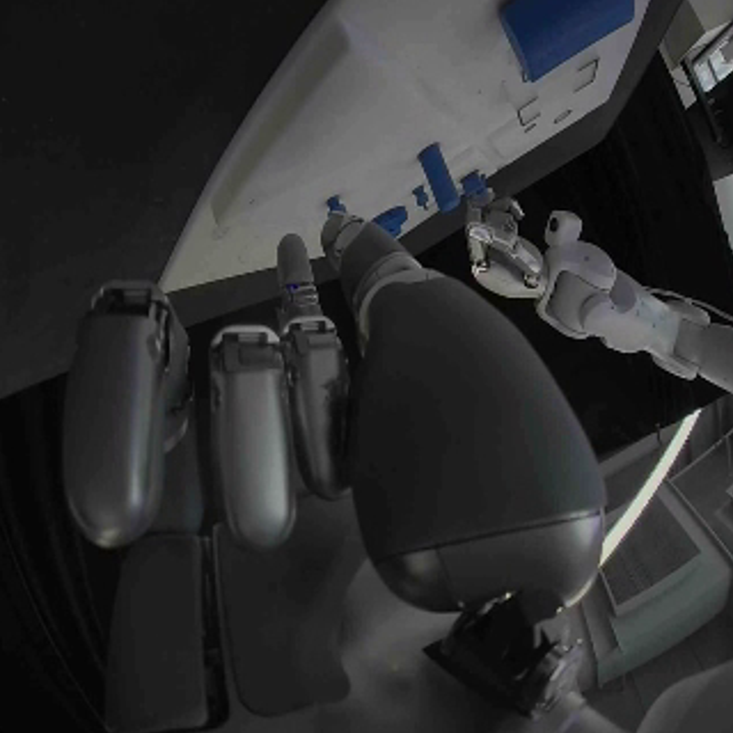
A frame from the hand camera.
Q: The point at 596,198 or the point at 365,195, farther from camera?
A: The point at 596,198
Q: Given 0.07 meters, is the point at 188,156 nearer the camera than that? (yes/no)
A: No
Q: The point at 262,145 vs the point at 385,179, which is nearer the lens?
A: The point at 262,145
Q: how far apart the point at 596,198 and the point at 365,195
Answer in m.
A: 1.416 meters
